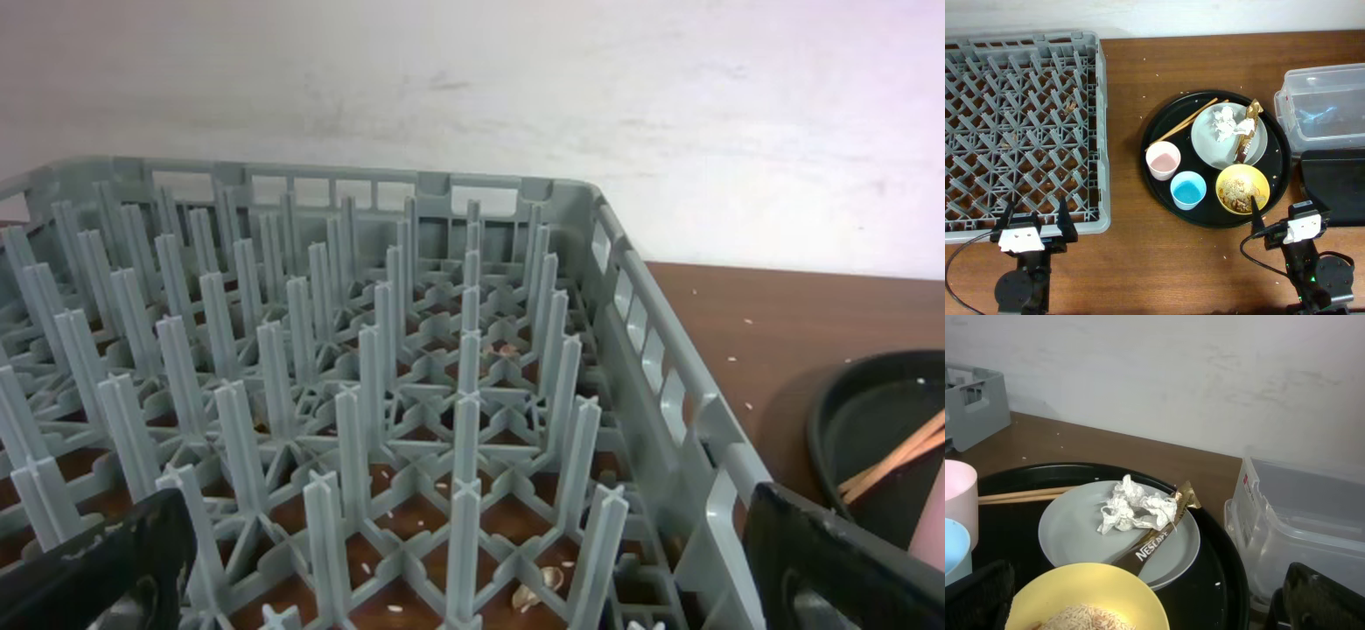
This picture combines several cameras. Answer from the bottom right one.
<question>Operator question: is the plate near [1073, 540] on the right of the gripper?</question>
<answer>no</answer>
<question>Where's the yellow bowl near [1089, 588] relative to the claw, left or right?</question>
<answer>left</answer>
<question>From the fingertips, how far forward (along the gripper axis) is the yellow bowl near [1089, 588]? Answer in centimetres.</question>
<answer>10.7 centimetres</answer>
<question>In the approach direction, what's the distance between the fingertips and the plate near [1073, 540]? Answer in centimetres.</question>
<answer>19.4 centimetres</answer>
